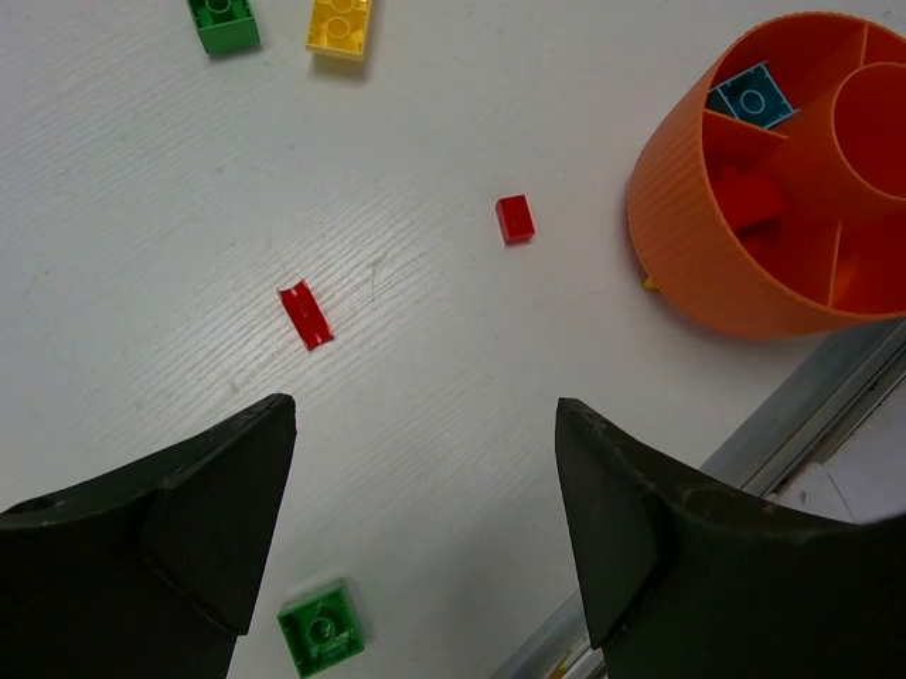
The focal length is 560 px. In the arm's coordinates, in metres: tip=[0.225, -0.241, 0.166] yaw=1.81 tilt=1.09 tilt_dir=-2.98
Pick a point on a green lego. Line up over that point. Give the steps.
Green lego: pixel (319, 625)
Spot straight below the gripper: (389, 431)
Error right in the image ≈ -0.033 m
Error up in the image ≈ -0.093 m
Image right, in the arm's axes = (cos(yaw), sin(yaw)) = (cos(1.81), sin(1.81)) = (-0.237, 0.972)
Image up, in the arm's axes = (-sin(yaw), cos(yaw)) = (-0.972, -0.237)
Move = error right × image right + error up × image up = -0.033 × (-0.237, 0.972) + (-0.093) × (-0.972, -0.237) = (0.098, -0.010) m
New position = tip + move = (0.225, -0.241) + (0.098, -0.010) = (0.323, -0.251) m
Length of the move = √(0.098² + (-0.010)²) = 0.099 m
Lined up to begin with (within 0.02 m)? 0.099 ≥ 0.02, so no
